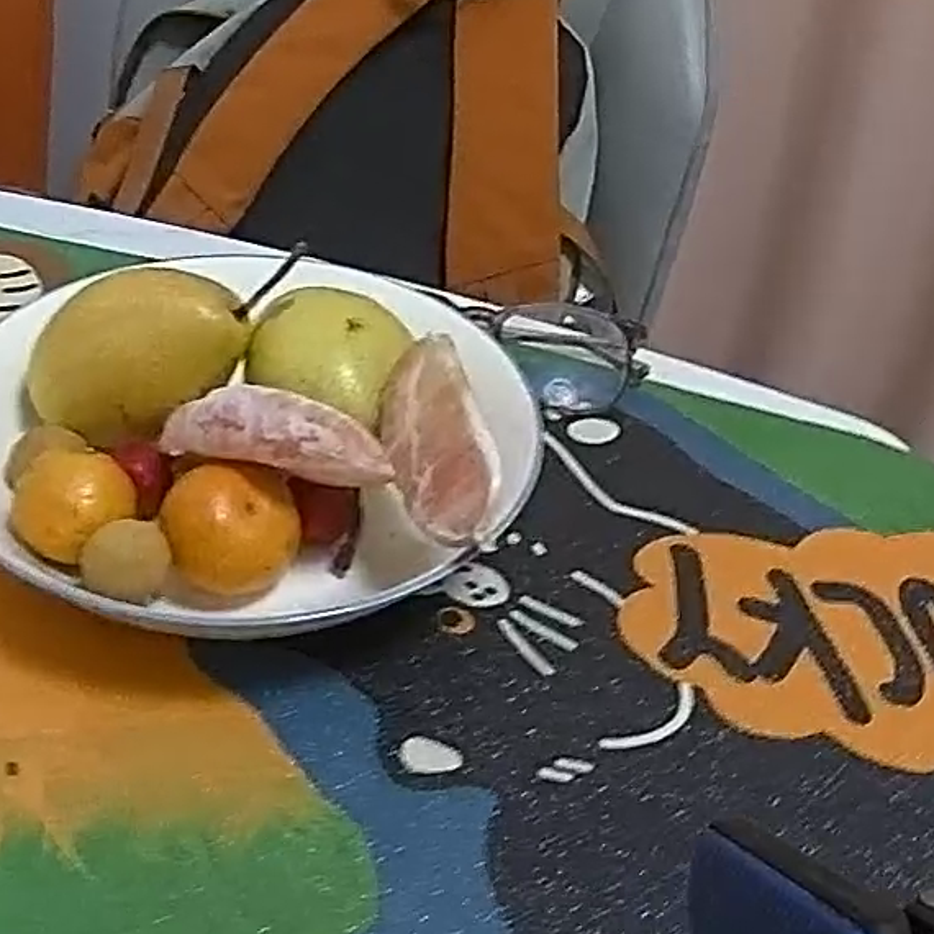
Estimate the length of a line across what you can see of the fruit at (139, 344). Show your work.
Real size ~ 7.8 cm
Endpoints: (43, 420), (217, 284)
Apparent size = sqrt((217 - 43)**2 + (420 - 284)**2) = 221 px
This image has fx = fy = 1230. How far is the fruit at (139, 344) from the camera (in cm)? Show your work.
Distance from the camera = focal length * real size / apparent size = 1230 * 7.8 / 221 = 43.4 cm
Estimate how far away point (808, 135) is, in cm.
143.8
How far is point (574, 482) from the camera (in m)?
0.452
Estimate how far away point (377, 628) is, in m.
0.393
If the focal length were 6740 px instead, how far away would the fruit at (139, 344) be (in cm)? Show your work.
Distance from the camera = focal length * real size / apparent size = 6740 * 7.8 / 221 = 237.9 cm
